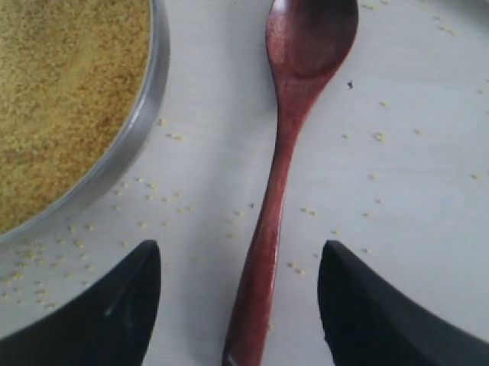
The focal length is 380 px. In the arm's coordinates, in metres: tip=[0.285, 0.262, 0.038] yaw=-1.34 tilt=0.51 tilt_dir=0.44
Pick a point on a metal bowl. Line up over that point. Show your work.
Metal bowl: pixel (121, 154)
Spot straight below the gripper: (249, 255)
Offset right in the picture ≈ -0.035 m
Offset up in the picture ≈ 0.034 m
Picture right, in the arm's axes = (cos(yaw), sin(yaw)) = (cos(-1.34), sin(-1.34)) = (0.229, -0.973)
Picture up, in the arm's axes = (-sin(yaw), cos(yaw)) = (0.973, 0.229)
Move = offset right × picture right + offset up × picture up = -0.035 × (0.229, -0.973) + 0.034 × (0.973, 0.229) = (0.025, 0.042) m
New position = tip + move = (0.285, 0.262) + (0.025, 0.042) = (0.310, 0.304) m
Distance to move = √(0.025² + 0.042²) = 0.049 m
Lined up before moving (within 0.02 m)? 0.049 ≥ 0.02, so no
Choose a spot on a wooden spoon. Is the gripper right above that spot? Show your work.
Wooden spoon: pixel (311, 33)
Spot straight below the gripper: (249, 255)
Offset right in the picture ≈ 0.027 m
Offset up in the picture ≈ 0.101 m
Picture right, in the arm's axes = (cos(yaw), sin(yaw)) = (cos(-1.34), sin(-1.34)) = (0.229, -0.973)
Picture up, in the arm's axes = (-sin(yaw), cos(yaw)) = (0.973, 0.229)
Move = offset right × picture right + offset up × picture up = 0.027 × (0.229, -0.973) + 0.101 × (0.973, 0.229) = (0.104, -0.003) m
New position = tip + move = (0.285, 0.262) + (0.104, -0.003) = (0.389, 0.259) m
Distance to move = √(0.104² + (-0.003)²) = 0.104 m
Lined up (within 0.02 m)? 0.104 ≥ 0.02, so no
